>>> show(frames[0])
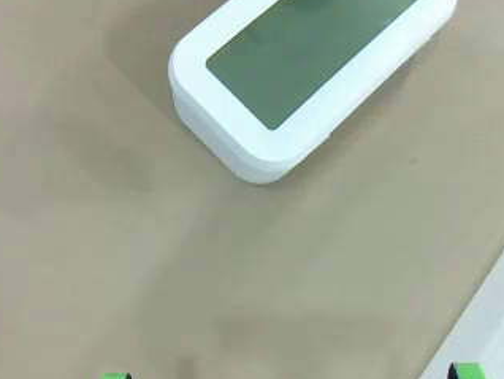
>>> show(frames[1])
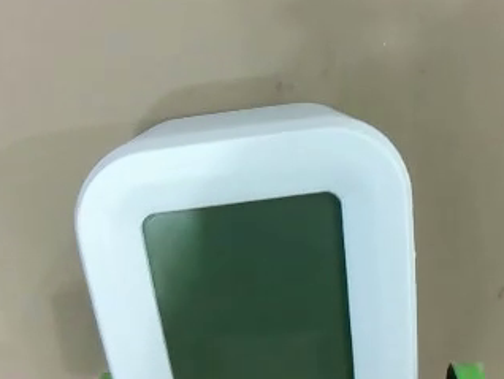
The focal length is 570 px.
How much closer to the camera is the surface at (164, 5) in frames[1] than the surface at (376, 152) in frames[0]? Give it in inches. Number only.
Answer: 5.3
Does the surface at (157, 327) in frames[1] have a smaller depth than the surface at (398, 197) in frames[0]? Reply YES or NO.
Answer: YES
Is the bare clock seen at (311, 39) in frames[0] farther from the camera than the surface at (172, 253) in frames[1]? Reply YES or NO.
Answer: YES
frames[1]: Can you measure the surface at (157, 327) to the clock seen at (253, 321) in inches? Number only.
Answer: 0.8
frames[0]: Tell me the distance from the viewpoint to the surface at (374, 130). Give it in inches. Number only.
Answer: 11.2
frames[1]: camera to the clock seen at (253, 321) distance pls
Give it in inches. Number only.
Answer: 4.7
